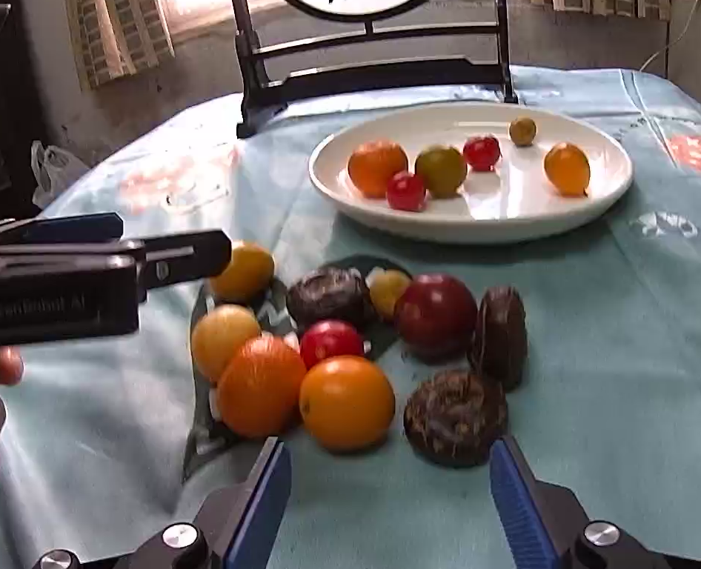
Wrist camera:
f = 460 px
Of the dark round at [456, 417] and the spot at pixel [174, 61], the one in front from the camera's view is the dark round at [456, 417].
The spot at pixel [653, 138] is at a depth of 14.9 in.
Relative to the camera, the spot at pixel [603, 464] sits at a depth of 5.9 in.
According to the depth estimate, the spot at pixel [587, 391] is 7.1 in from the camera.
